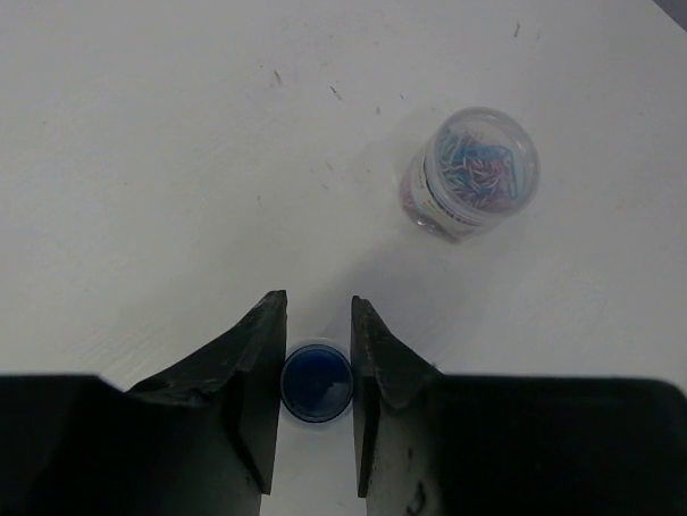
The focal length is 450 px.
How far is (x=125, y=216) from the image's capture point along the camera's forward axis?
0.23 meters

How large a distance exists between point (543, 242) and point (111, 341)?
24.9 cm

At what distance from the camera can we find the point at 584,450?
0.103 ft

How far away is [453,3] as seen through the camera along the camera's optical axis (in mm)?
316

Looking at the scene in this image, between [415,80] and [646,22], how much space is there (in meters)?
0.21

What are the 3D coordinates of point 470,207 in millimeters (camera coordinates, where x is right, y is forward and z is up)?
(62, 219, 25)

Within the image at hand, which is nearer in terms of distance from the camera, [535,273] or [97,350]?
[97,350]

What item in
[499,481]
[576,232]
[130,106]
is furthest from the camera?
[576,232]

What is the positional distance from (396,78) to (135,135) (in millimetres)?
164

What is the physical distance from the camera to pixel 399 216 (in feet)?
0.86

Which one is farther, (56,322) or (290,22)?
(290,22)

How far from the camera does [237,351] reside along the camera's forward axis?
95 mm

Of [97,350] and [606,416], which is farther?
[97,350]

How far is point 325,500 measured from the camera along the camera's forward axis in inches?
8.42

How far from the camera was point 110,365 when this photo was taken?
0.700ft

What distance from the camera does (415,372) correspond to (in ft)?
0.28

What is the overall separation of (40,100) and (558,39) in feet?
1.12

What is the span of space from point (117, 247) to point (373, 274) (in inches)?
5.37

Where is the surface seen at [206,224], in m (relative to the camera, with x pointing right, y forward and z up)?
(-0.075, 0.241, 0.018)

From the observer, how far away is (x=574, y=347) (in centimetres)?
25.9

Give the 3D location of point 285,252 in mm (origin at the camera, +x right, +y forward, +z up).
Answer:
(-32, 244, 3)

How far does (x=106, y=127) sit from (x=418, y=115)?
0.18 meters

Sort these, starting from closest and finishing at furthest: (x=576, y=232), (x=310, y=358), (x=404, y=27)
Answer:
(x=310, y=358) → (x=576, y=232) → (x=404, y=27)
